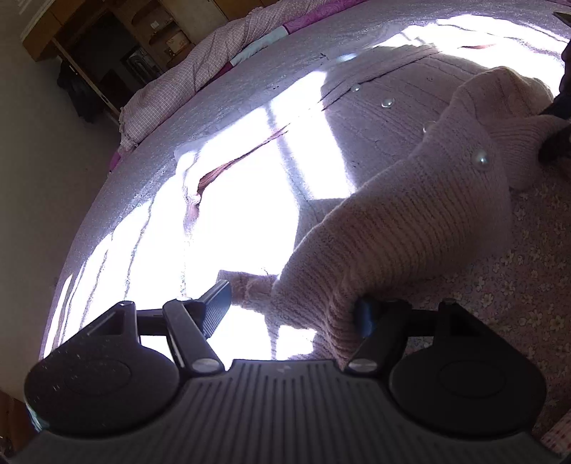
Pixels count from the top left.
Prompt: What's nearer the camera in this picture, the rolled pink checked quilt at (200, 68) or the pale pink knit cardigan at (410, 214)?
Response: the pale pink knit cardigan

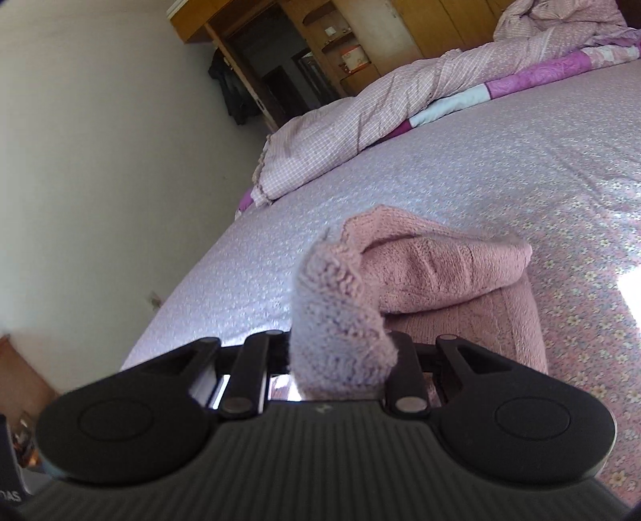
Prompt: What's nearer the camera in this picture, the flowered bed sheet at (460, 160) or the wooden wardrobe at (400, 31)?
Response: the flowered bed sheet

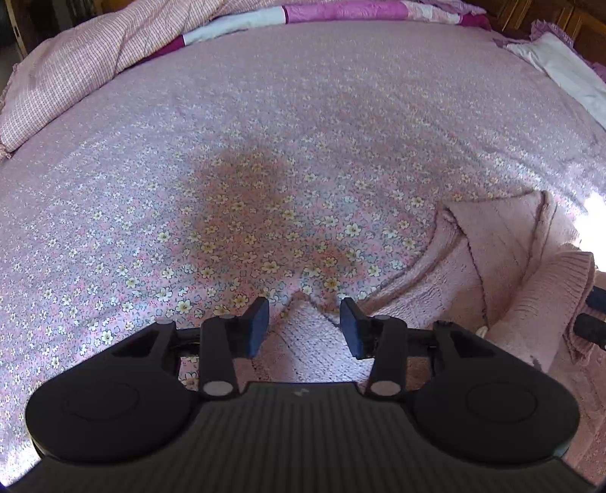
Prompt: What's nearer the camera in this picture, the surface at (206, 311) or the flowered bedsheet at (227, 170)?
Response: the surface at (206, 311)

